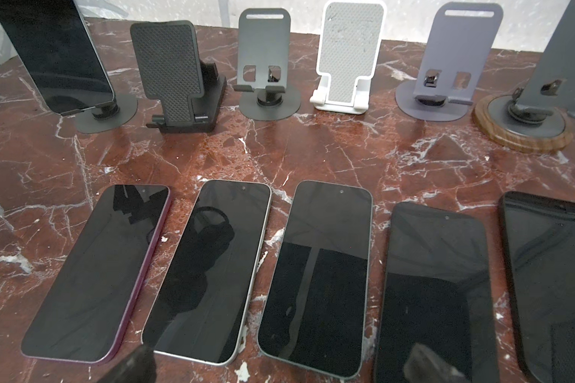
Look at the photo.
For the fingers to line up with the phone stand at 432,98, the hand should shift 7 inches right.
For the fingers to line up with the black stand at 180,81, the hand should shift 4 inches left.
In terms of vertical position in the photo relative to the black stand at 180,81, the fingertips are further down.
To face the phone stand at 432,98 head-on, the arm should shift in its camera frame up.
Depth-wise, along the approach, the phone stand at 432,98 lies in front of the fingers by 9 inches.
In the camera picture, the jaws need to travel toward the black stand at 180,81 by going up.
